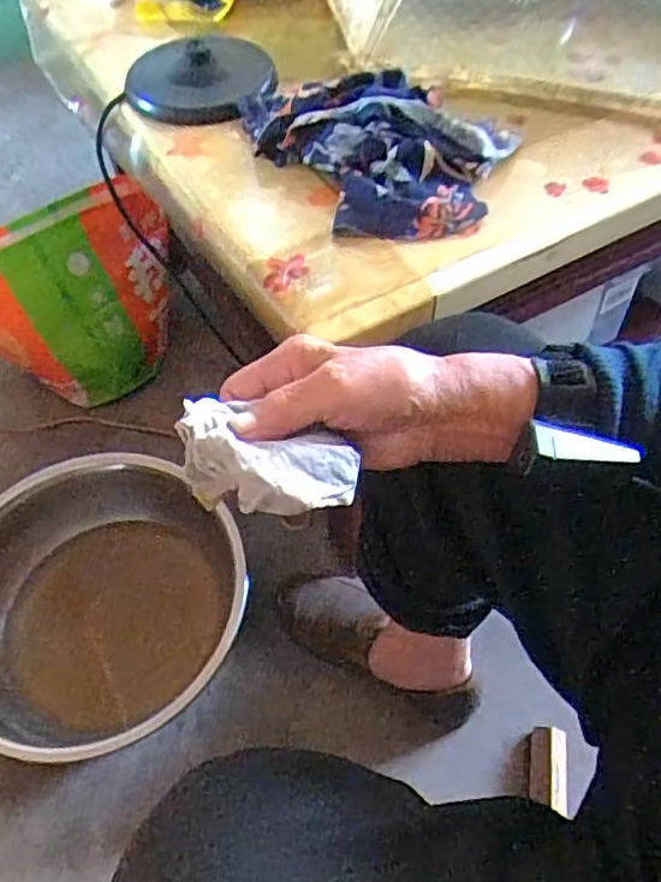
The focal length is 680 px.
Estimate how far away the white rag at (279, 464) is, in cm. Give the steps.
Edges: (174, 428), (359, 472)
Physical size ~ 10.9 cm
Apparent size = sqrt((359 - 174)**2 + (472 - 428)**2) = 190 px
Depth = focal length * physical size / apparent size = 680 * 10.9 / 190 = 39.0 cm
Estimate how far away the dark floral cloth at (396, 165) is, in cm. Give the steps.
Edges: (248, 100), (478, 227)
Physical size ~ 23.5 cm
Apparent size = sqrt((478 - 248)**2 + (227 - 100)**2) = 263 px
Depth = focal length * physical size / apparent size = 680 * 23.5 / 263 = 60.8 cm
